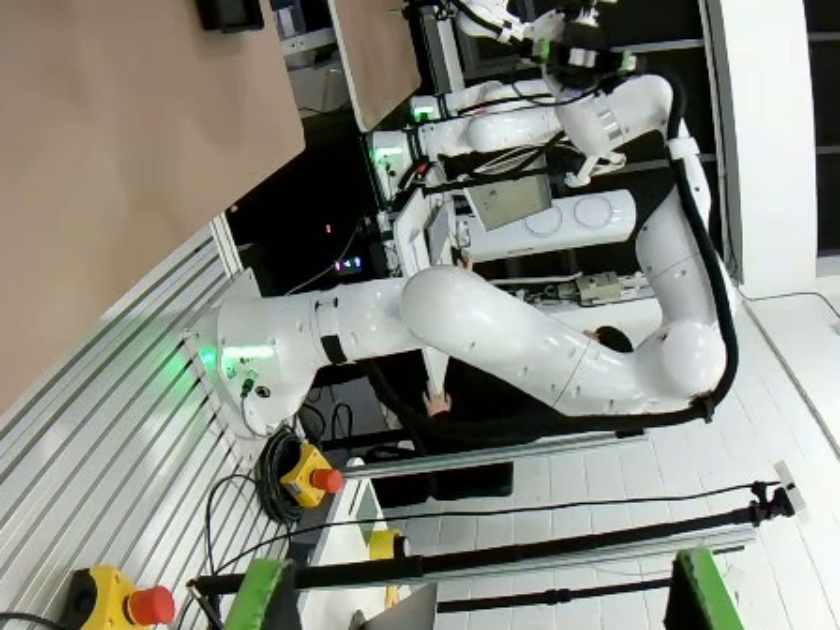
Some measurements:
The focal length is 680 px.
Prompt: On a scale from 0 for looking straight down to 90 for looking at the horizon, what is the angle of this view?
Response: Approx. 77 deg.

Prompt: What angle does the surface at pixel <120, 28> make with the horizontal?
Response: Approx. 0 deg.

